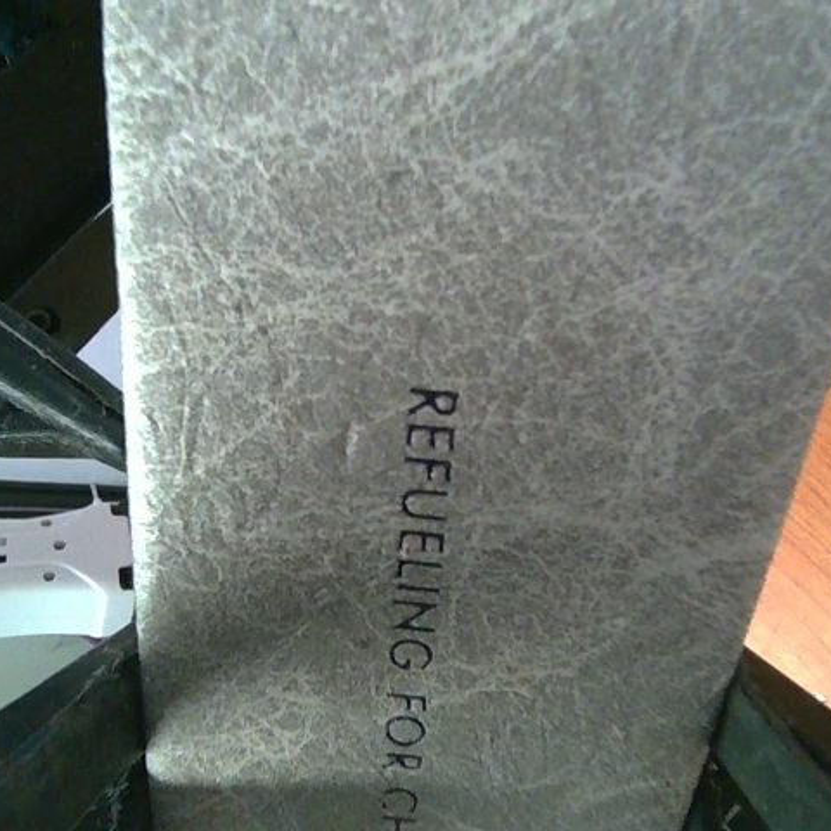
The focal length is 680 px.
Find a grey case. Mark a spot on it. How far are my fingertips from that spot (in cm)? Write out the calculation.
Where the fingertips would meet: at (418, 643), depth ~ 9.6 cm
Grey case: at (490, 276), depth ~ 5.8 cm
Forward = object depth - fingertip depth = 5.8 - 9.6 = -3.8 cm
Right of the fingertips ~ 0.6 cm
Down from the fingertips ~ -4.4 cm
Total distance = sqrt(forward**2 + right**2 + down**2) = sqrt((-3.8)**2 + 0.6**2 + (-4.4)**2) = 5.8 cm
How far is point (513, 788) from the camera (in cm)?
7.6
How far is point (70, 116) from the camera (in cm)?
13.5
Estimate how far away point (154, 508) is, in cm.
6.7
